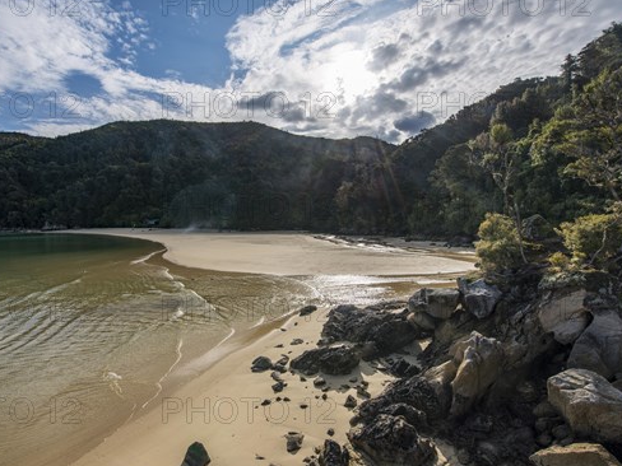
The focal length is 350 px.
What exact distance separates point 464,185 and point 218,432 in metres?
40.8

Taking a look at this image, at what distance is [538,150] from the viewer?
100 feet

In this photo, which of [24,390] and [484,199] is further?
[484,199]

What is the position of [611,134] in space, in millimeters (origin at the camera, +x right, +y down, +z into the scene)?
(8671, -2853, 10960)

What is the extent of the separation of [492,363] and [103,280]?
21.7 m

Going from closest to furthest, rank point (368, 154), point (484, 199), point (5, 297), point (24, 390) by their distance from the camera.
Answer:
point (24, 390), point (5, 297), point (484, 199), point (368, 154)

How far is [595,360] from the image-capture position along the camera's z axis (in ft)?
19.8

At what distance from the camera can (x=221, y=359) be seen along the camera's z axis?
984 cm

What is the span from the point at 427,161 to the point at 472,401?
180 feet

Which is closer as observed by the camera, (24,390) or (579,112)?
(24,390)

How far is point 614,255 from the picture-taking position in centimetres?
979

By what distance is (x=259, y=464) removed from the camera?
5.33 meters

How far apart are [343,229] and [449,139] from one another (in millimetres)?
21661

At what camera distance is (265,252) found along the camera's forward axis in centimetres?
3379

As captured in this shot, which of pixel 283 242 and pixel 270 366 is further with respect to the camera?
pixel 283 242

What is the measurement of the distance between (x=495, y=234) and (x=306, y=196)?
5943 cm

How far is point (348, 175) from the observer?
71.5 meters

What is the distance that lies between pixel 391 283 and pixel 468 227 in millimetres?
22850

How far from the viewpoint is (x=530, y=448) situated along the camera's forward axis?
512 cm

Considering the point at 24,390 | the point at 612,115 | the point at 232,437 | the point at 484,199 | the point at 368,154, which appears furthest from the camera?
the point at 368,154

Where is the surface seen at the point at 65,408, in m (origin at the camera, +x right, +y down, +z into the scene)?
(-5.52, 3.94, 7.42)

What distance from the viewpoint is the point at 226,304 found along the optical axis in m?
15.5

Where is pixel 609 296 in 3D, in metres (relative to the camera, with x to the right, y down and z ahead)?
(5.76, 1.24, 7.22)
